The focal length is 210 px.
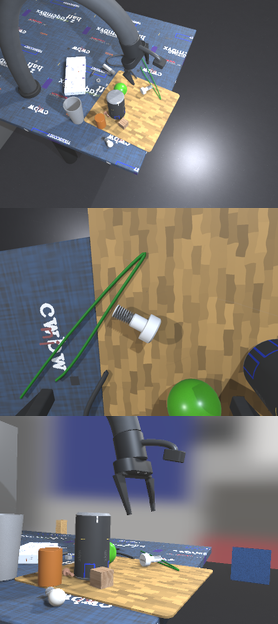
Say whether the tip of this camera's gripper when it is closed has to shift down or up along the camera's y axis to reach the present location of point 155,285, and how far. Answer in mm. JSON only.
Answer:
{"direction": "up", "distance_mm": 81}

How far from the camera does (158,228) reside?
219 millimetres

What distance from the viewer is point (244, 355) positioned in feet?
0.78

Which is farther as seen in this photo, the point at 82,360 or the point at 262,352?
the point at 82,360

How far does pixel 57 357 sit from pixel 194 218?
9.13 inches

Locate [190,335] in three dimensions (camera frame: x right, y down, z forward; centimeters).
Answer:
(5.9, 2.7, 23.9)

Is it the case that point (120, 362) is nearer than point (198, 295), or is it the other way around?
point (198, 295)

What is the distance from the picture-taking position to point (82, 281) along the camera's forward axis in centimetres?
24.4

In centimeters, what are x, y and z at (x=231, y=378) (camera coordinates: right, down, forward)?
(10.8, 7.9, 24.4)

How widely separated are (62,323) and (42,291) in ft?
0.15

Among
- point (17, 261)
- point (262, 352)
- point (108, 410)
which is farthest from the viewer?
point (108, 410)

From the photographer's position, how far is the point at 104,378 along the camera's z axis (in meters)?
0.26

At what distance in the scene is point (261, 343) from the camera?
0.743ft

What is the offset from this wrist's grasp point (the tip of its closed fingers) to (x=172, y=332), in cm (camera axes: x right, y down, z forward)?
(3.8, -2.8, 11.8)

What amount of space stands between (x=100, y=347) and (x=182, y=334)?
0.10 meters

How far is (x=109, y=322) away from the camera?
0.25 m

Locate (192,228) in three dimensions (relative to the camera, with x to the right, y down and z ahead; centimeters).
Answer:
(5.6, -8.7, 21.5)

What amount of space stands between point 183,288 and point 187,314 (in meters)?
0.03

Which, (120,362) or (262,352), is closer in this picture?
(262,352)

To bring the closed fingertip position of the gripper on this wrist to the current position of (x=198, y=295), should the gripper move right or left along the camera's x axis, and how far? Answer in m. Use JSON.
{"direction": "right", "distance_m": 0.064}

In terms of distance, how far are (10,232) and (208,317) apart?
1193mm

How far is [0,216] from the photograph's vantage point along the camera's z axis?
105.4 centimetres

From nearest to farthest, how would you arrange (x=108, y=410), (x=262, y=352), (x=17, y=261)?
(x=262, y=352)
(x=17, y=261)
(x=108, y=410)

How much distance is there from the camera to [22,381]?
28.2 cm

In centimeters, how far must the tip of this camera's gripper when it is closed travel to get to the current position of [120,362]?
13.6

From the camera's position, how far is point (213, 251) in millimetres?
218

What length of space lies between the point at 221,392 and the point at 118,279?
7.18 inches
